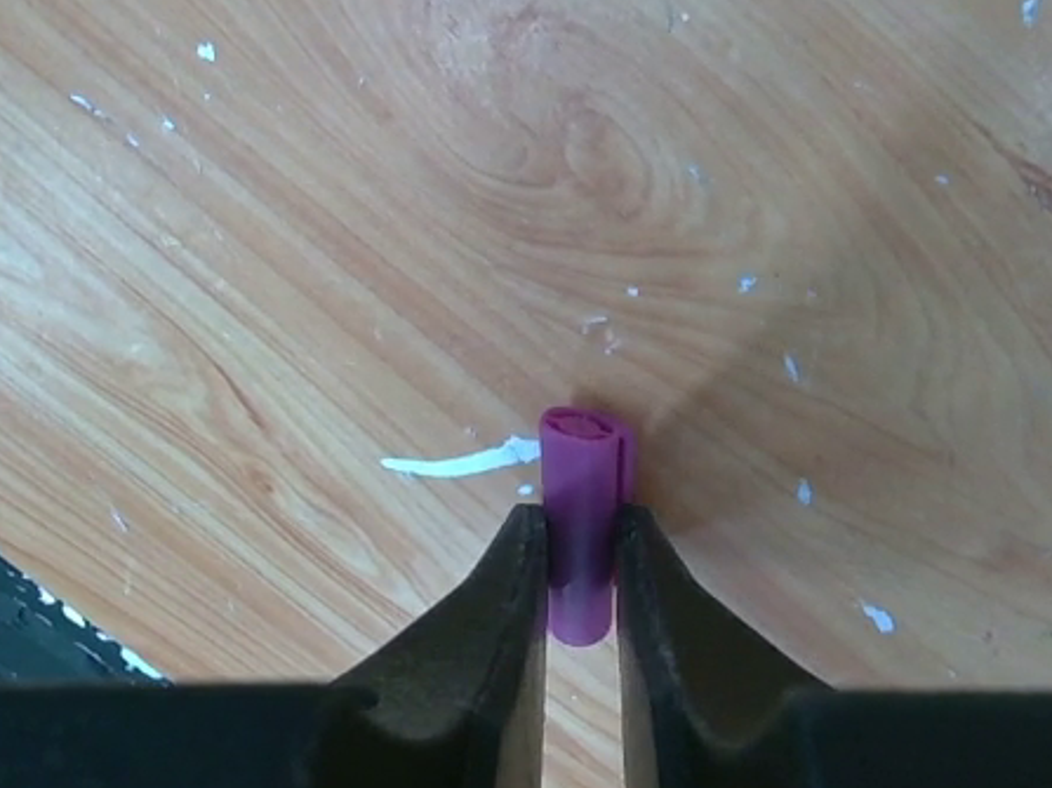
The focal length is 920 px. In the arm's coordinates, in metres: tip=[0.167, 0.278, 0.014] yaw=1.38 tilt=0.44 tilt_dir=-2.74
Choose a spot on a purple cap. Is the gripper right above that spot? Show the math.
Purple cap: at (580, 466)
Going straight down, the gripper lands at: (562, 506)
Gap right in the picture ≈ 0.006 m
Gap up in the picture ≈ 0.015 m
Picture right, in the arm's axes = (cos(yaw), sin(yaw)) = (cos(1.38), sin(1.38)) = (0.190, 0.982)
Picture up, in the arm's axes = (-sin(yaw), cos(yaw)) = (-0.982, 0.190)
Move = gap right × picture right + gap up × picture up = 0.006 × (0.190, 0.982) + 0.015 × (-0.982, 0.190) = (-0.014, 0.009) m
Target = tip + move = (0.167, 0.278) + (-0.014, 0.009) = (0.153, 0.287) m
Length of the move = √((-0.014)² + 0.009²) = 0.017 m
Lined up (within 0.02 m)? 0.017 < 0.02, so yes
